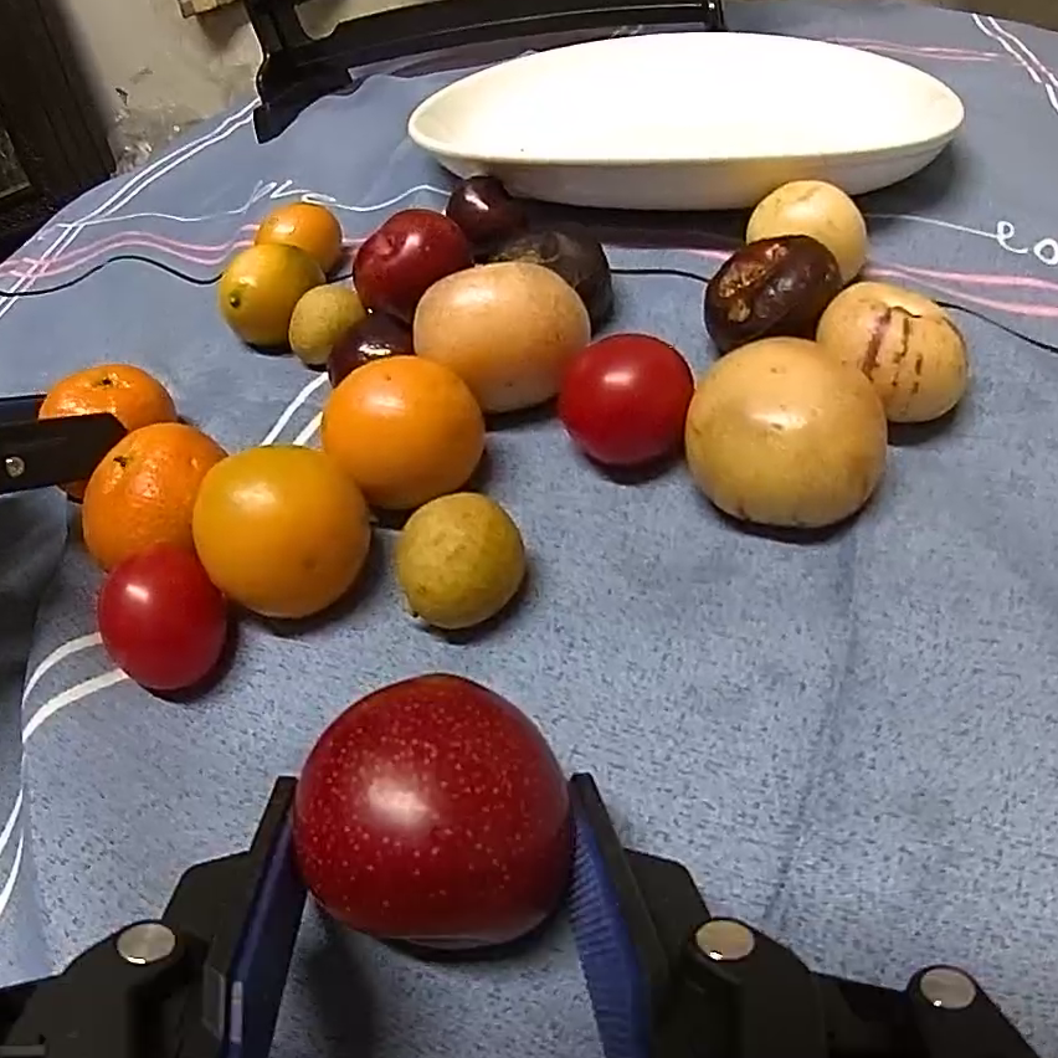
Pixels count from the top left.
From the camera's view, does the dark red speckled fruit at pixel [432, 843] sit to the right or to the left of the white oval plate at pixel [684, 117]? left
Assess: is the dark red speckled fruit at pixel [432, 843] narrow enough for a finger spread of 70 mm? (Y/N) Y
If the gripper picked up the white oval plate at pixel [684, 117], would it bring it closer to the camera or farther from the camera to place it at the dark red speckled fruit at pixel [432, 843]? closer
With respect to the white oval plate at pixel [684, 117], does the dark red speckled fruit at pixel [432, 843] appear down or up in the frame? down
